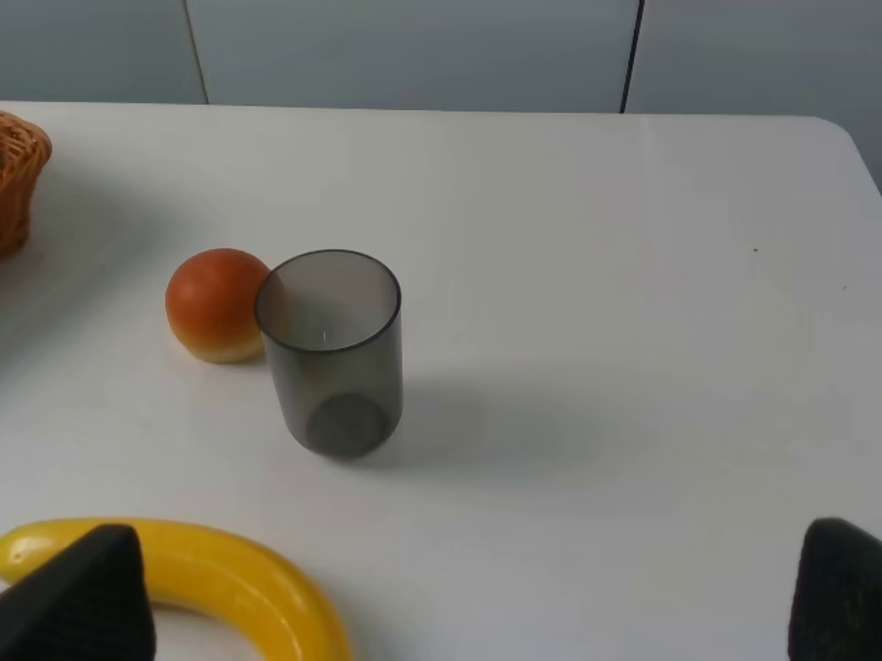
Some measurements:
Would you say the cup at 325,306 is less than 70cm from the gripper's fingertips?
Yes

